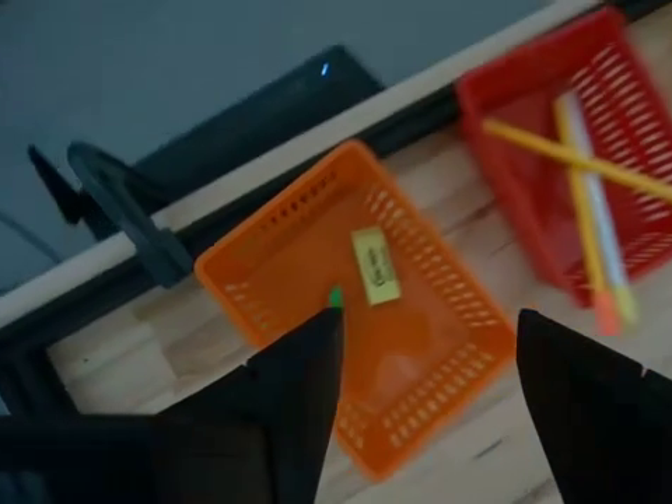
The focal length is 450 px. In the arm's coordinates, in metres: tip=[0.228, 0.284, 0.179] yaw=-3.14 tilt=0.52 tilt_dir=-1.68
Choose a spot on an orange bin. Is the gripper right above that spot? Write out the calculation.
Orange bin: at (429, 349)
Spot straight below the gripper: (395, 334)
Offset right in the image ≈ 0.022 m
Offset up in the image ≈ -0.010 m
Image right, in the arm's axes = (cos(yaw), sin(yaw)) = (cos(-3.14), sin(-3.14)) = (-1.000, -0.002)
Image up, in the arm's axes = (-sin(yaw), cos(yaw)) = (0.002, -1.000)
Move = offset right * image right + offset up * image up = 0.022 * (-1.000, -0.002) + (-0.010) * (0.002, -1.000) = (-0.022, 0.010) m
Goal = tip + move = (0.228, 0.284) + (-0.022, 0.010) = (0.206, 0.294) m
Distance to move = sqrt((-0.022)^2 + 0.010^2) = 0.024 m
Lined up (within 0.02 m)? 0.024 >= 0.02, so no
